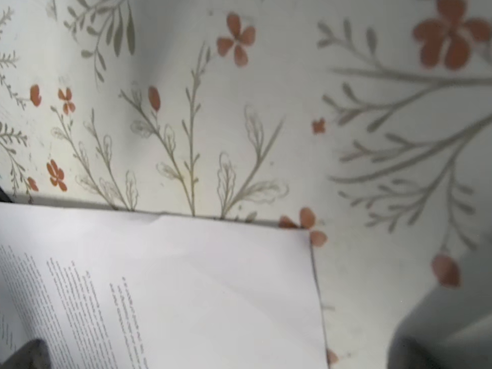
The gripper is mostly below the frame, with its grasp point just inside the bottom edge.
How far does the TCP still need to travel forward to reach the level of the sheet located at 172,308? Roughly 4.8 cm ahead of the tips.
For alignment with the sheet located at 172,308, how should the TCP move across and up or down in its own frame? It's 2.0 cm to the left and 3.5 cm down in the gripper's frame.
